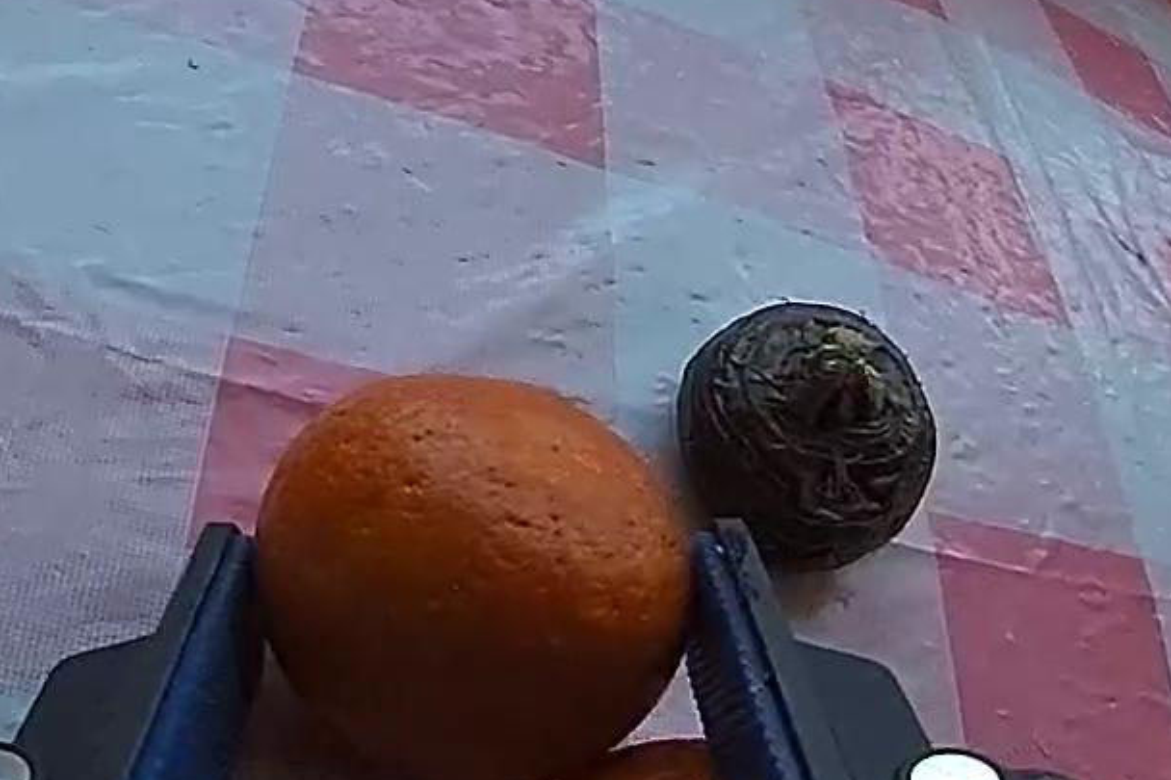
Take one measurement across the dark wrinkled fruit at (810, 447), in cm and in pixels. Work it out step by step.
Actual size ≈ 3.8 cm
Opposite edges: (755, 310), (854, 558)
Size in the image = √((854 - 755)² + (558 - 310)²) = 267 px
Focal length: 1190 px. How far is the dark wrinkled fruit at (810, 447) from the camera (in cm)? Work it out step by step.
Depth = focal length · actual size / size in the image = 1190 · 3.8 / 267 = 16.9 cm
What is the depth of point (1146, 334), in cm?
24.8
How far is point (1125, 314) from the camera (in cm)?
24.8
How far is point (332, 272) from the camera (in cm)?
16.8
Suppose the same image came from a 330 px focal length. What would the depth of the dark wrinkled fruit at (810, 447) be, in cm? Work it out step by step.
Depth = focal length · actual size / size in the image = 330 · 3.8 / 267 = 4.7 cm
